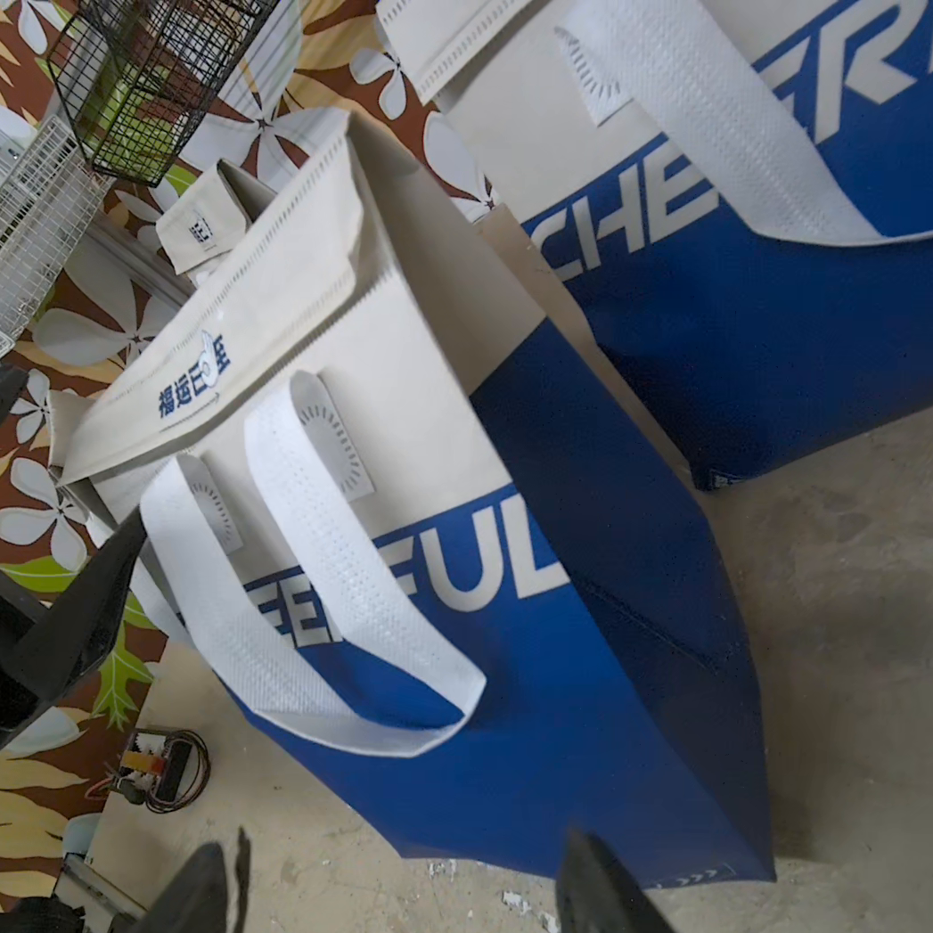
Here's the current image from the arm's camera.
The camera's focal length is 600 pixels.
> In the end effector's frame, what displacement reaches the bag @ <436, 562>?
right 1.0 cm, then up 1.3 cm, then forward 7.2 cm
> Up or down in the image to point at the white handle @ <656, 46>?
up
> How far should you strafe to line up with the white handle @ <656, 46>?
right 7.5 cm
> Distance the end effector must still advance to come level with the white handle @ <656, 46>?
around 15.4 cm
